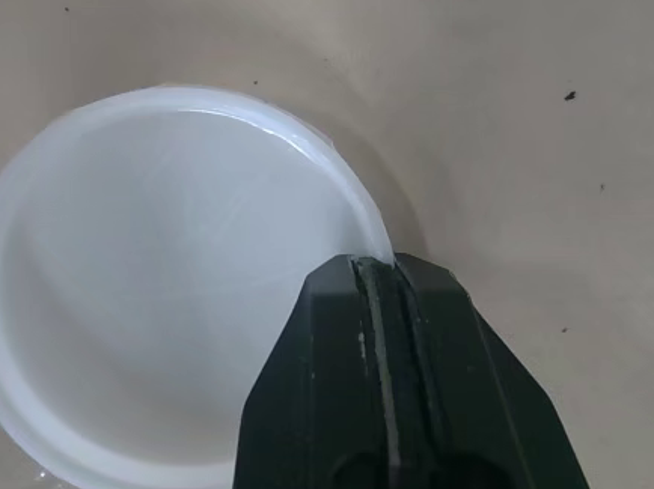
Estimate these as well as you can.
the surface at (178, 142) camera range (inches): 3.8
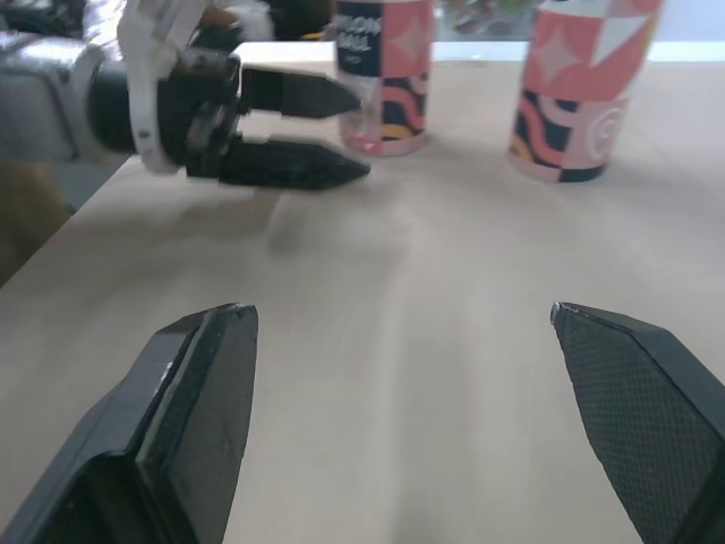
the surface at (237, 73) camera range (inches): 9.0
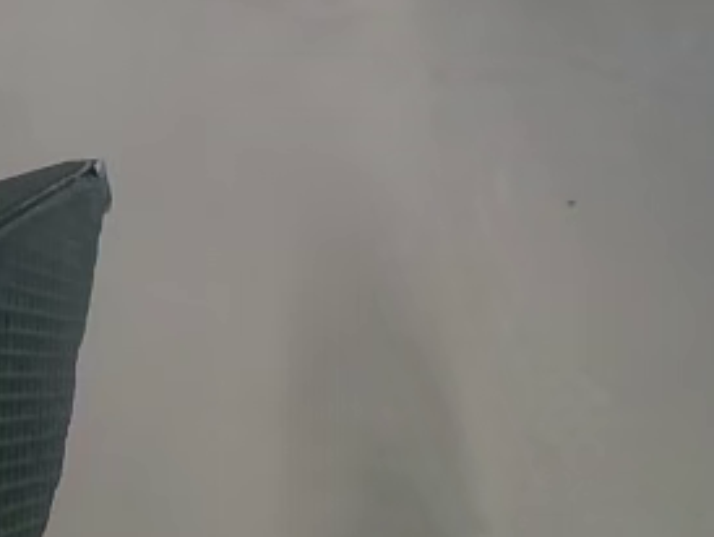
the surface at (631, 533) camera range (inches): 5.8
